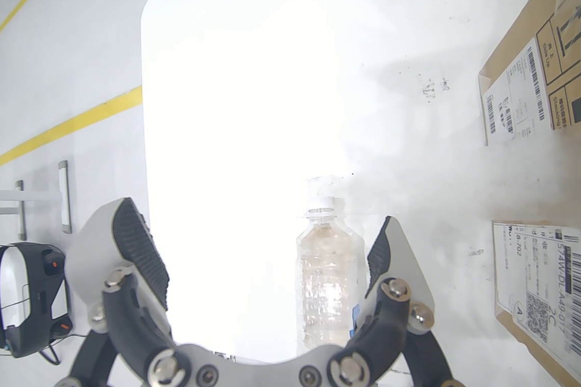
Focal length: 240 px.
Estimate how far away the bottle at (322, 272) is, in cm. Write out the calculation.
Real size ~ 6.8 cm
Opposite edges: (297, 273), (357, 272)
Apparent size = sqrt((357 - 297)**2 + (273 - 272)**2) = 60 px
Distance = focal length * real size / apparent size = 240 * 6.8 / 60 = 27.2 cm
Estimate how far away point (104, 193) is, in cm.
137.6
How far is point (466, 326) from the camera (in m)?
0.226
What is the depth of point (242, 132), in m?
0.324
